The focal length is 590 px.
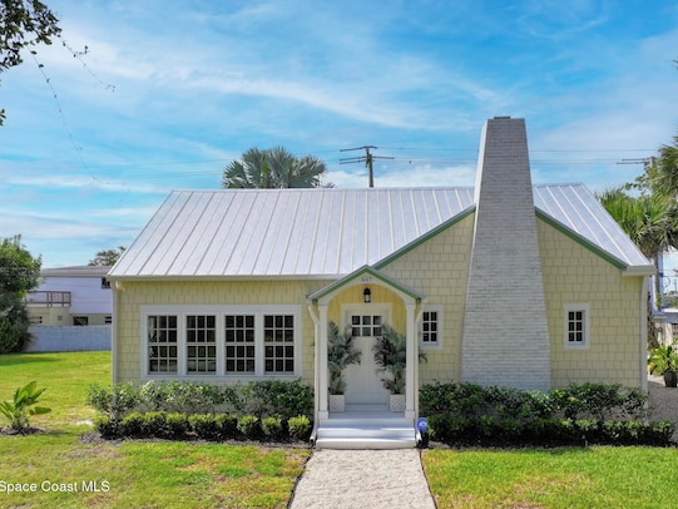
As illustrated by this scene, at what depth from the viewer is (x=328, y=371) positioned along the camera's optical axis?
12.3 meters

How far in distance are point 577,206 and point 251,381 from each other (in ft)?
29.9

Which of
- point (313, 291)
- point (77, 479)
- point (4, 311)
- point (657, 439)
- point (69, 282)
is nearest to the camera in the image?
point (77, 479)

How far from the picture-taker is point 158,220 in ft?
48.7

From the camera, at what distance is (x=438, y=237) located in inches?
503

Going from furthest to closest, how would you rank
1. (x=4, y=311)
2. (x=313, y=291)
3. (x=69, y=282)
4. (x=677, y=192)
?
(x=69, y=282) → (x=4, y=311) → (x=677, y=192) → (x=313, y=291)

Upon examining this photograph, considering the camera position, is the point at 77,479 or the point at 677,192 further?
the point at 677,192

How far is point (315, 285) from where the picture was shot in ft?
41.8

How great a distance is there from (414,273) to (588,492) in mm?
5737

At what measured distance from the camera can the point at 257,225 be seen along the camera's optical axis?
14.6m

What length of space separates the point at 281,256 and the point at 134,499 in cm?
631

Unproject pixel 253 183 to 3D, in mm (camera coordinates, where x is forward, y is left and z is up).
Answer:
(25377, 3665, 3051)

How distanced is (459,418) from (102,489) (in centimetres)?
615

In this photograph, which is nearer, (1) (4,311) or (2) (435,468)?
(2) (435,468)

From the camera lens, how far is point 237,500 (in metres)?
7.96

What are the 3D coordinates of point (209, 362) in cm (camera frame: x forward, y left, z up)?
(1288, 281, -236)

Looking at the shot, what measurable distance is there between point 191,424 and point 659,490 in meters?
8.10

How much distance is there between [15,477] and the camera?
9024 mm

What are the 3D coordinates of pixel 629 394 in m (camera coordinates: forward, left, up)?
(11.53, -5.76, -2.77)

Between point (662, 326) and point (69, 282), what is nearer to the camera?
point (662, 326)

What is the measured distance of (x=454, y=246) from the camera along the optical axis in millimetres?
12733

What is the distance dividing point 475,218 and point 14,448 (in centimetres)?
987

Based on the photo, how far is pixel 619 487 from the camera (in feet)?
27.1
